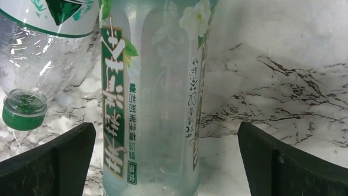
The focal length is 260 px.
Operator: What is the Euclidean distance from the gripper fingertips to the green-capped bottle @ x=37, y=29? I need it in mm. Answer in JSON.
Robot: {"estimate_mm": 97}
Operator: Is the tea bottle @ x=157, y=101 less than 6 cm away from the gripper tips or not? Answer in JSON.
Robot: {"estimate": true}
